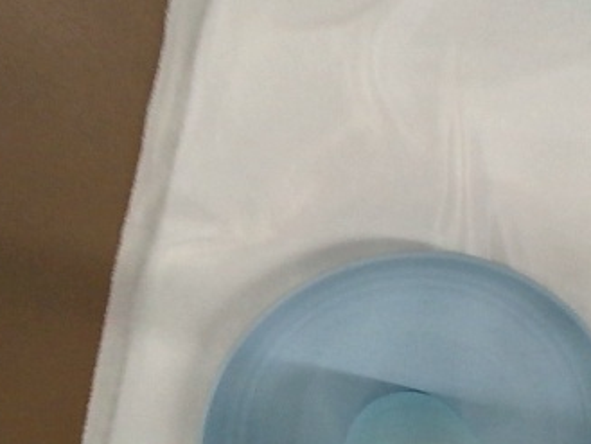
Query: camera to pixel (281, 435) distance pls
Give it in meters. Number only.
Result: 0.320
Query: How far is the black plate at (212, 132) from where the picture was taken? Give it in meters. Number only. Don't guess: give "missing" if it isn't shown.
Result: missing
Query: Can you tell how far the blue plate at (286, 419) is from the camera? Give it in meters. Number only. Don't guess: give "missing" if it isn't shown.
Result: 0.319
